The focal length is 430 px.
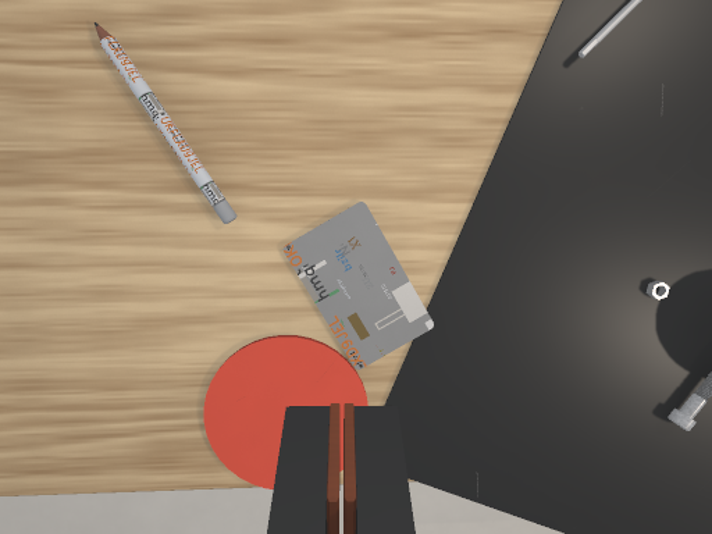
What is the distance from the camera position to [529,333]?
0.852ft

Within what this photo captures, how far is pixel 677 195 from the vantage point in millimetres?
252

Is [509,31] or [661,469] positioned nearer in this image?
[509,31]

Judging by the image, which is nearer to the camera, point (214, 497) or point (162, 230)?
point (162, 230)

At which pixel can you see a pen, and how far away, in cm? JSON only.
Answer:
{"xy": [164, 124], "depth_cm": 22.7}

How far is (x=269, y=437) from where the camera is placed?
26.0cm

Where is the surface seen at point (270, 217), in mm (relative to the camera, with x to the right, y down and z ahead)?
(-49, -28, 245)

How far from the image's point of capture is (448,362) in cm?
26.0

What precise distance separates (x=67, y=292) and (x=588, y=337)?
30.8 cm

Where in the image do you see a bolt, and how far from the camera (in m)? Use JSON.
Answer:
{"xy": [693, 405], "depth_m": 0.262}

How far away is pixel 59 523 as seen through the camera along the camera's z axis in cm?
92.9

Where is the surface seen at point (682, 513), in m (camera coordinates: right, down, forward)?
(0.214, 0.162, 0.283)

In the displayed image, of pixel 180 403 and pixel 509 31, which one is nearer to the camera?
pixel 509 31

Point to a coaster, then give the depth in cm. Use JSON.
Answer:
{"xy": [264, 395], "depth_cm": 25.6}

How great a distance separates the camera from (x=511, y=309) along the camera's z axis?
25.7 cm

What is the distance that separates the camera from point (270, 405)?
0.843 feet

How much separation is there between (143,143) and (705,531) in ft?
1.404

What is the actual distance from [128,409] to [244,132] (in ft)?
0.580

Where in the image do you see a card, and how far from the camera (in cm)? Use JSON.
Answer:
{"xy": [359, 285], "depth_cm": 25.0}

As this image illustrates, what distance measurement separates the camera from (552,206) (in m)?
0.249

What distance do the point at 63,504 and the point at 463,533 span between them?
2.885 ft

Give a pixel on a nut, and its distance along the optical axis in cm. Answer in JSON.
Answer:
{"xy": [661, 292], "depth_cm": 25.8}
